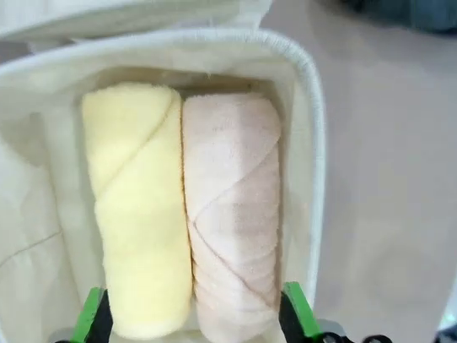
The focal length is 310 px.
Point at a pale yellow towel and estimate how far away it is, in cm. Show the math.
Pixel: (139, 237)
Edges: (94, 213), (185, 208)
Apparent size = sqrt((185 - 94)^2 + (213 - 208)^2) = 91 px
True size ≈ 7.1 cm
Distance from the camera = focal length * true size / apparent size = 310 * 7.1 / 91 = 24.2 cm
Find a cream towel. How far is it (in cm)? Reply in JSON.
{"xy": [233, 229], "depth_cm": 22.6}
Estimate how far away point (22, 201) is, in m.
0.226
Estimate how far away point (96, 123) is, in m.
0.207
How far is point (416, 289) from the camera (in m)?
0.329
